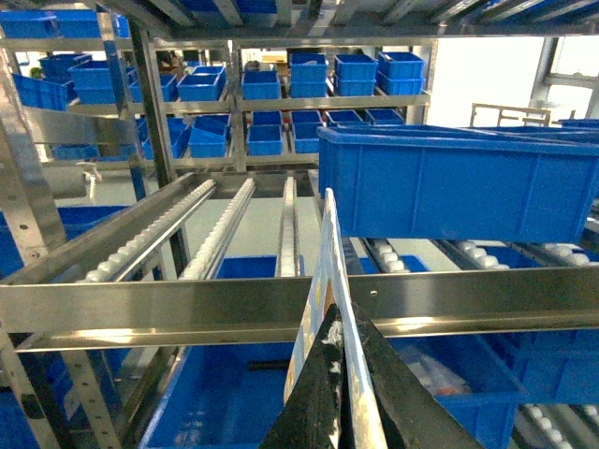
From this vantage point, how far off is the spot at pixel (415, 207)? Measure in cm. 62.9 cm
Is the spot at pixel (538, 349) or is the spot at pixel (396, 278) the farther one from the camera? the spot at pixel (538, 349)
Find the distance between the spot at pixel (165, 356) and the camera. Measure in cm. 119.3 cm
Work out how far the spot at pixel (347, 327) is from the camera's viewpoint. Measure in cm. 8.5 cm
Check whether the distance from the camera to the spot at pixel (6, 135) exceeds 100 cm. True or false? false
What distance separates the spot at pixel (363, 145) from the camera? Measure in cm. 59.2 cm
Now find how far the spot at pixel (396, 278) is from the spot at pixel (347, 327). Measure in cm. 44.8 cm
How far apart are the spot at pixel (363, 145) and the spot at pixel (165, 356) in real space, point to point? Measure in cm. 97.1 cm
